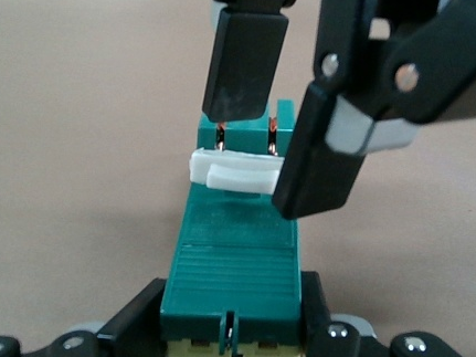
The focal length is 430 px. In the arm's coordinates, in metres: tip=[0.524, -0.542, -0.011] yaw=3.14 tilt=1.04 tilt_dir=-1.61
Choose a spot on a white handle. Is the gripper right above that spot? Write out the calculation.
White handle: pixel (231, 176)
Spot straight below the gripper: (233, 296)
Error right in the image ~ -0.001 m
Error up in the image ~ 0.009 m
Image right, in the arm's axes = (cos(yaw), sin(yaw)) = (cos(3.14), sin(3.14)) = (-1.000, 0.002)
Image up, in the arm's axes = (-sin(yaw), cos(yaw)) = (-0.002, -1.000)
Move = error right * image right + error up * image up = -0.001 * (-1.000, 0.002) + 0.009 * (-0.002, -1.000) = (0.001, -0.009) m
Goal = tip + move = (0.524, -0.542) + (0.001, -0.009) = (0.525, -0.551) m
Length of the move = sqrt(0.001**2 + (-0.009)**2) = 0.009 m
Lined up (within 0.02 m)? 0.009 < 0.02, so yes
